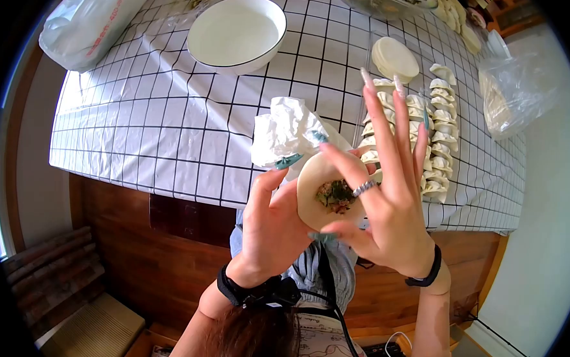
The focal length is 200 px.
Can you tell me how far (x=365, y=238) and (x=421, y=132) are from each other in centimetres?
9.7

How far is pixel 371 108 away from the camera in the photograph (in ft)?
0.411

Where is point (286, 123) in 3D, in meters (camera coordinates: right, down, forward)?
(0.001, -0.067, 0.238)

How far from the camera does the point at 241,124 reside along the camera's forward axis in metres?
0.260

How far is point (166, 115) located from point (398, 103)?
0.300 meters

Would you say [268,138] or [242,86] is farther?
[242,86]

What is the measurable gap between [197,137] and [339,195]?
0.209m

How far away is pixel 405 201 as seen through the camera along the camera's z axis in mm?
126

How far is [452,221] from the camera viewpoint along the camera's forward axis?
0.936ft

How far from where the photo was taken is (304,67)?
0.260 metres

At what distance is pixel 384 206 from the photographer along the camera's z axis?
128 millimetres

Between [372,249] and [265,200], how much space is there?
9.4cm

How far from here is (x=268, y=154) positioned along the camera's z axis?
230 mm

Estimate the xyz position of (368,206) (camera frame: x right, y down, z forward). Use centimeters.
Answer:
(6.1, 2.1, 13.6)

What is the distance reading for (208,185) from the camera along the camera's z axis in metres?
0.265

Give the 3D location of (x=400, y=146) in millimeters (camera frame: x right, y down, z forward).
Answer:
(87, -25, 131)

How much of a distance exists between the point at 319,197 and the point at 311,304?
10.29 inches

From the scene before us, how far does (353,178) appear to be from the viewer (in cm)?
14.5

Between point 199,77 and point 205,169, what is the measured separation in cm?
14.1
